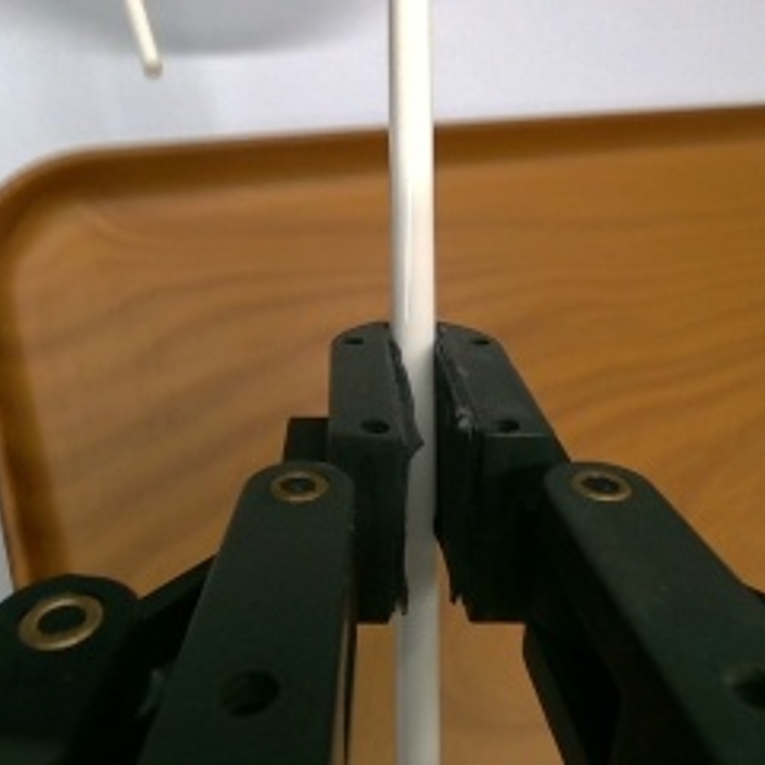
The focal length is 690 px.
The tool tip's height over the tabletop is 5.5cm.
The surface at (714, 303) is 0.0cm above the tabletop.
